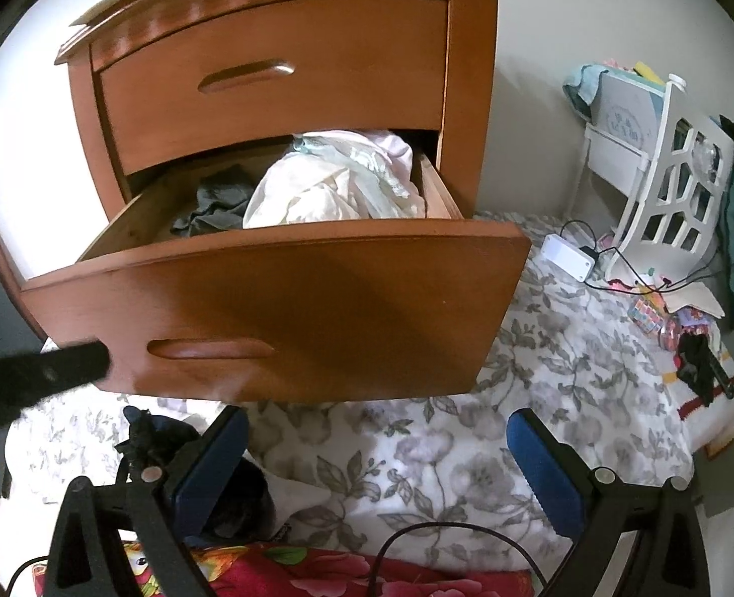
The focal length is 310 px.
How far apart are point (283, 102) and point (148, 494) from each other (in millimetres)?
315

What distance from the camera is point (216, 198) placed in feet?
1.12

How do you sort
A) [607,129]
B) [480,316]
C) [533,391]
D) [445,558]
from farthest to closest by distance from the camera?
1. [607,129]
2. [533,391]
3. [445,558]
4. [480,316]

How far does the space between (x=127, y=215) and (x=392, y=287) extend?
0.34 meters

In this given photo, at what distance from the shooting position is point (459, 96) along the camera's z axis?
0.25 meters

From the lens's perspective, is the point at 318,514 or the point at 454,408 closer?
the point at 318,514

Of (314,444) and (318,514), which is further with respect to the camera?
(314,444)

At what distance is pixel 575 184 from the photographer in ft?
2.16

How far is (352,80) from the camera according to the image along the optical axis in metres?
0.24

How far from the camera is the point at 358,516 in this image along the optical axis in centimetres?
26.1

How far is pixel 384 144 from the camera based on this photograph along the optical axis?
28.6cm

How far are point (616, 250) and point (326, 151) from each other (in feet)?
2.00

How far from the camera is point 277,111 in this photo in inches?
10.16

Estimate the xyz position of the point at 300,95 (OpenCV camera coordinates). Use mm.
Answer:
(-65, -198, 248)

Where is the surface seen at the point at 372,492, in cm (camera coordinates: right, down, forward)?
(0.5, 20.3, 28.0)

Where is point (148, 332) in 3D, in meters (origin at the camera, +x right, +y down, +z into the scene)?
(-0.148, 0.020, 0.170)

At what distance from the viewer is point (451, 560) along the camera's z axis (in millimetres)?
202

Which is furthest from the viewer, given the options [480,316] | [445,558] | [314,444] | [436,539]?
[314,444]

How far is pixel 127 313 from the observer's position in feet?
0.51

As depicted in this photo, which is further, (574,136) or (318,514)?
(574,136)

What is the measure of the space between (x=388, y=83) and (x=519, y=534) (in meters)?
0.48

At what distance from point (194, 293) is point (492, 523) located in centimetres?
34.2
